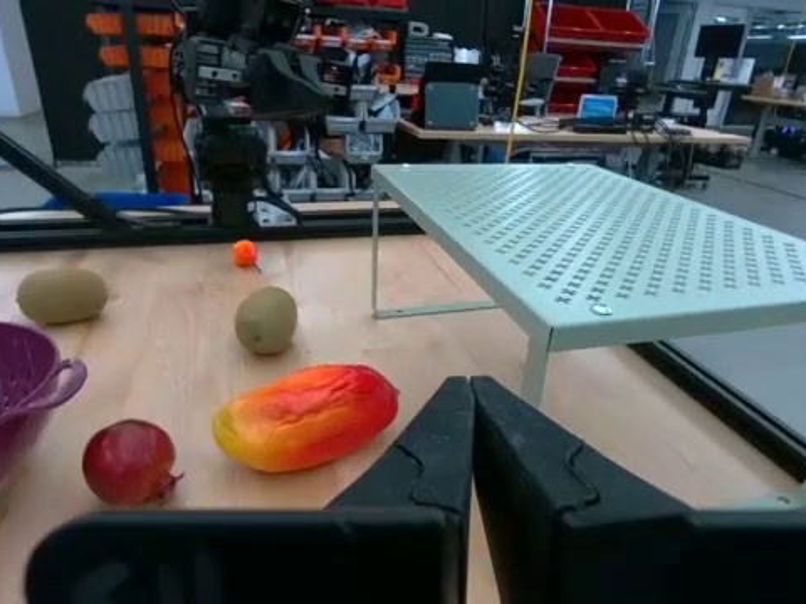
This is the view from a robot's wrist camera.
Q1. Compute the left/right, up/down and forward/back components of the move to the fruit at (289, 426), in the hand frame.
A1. Left: 0.089 metres, down: 0.134 metres, forward: 0.190 metres

